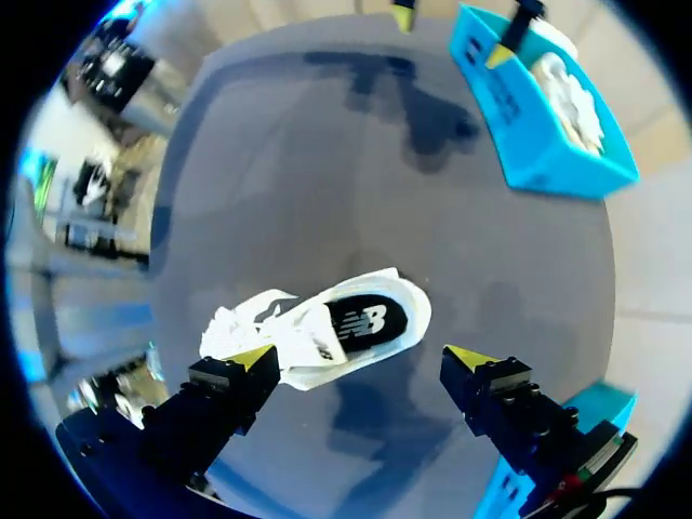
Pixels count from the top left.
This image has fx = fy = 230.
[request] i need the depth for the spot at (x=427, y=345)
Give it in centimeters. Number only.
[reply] 27.3
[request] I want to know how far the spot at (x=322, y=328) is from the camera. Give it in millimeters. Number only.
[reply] 185
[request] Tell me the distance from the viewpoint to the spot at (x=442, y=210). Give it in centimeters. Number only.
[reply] 28.3
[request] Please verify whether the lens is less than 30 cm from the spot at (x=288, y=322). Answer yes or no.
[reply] Yes.
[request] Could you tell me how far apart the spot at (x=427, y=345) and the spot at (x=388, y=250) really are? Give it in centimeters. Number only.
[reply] 13.3
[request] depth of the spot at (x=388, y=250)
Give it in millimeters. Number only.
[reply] 282
